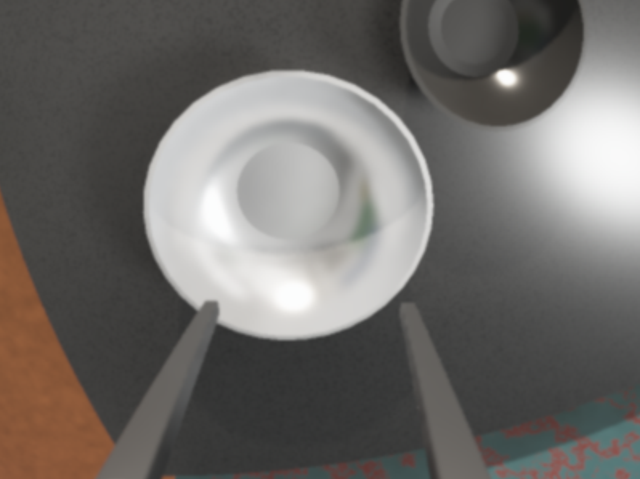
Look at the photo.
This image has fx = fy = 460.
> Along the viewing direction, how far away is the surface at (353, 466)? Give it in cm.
~55.3 cm
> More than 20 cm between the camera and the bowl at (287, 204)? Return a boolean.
true
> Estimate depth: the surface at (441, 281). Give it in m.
~0.335 m
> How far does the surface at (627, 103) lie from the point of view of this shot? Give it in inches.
~11.2 in
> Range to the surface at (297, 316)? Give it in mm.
~295 mm
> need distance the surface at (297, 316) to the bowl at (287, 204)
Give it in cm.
~7.3 cm
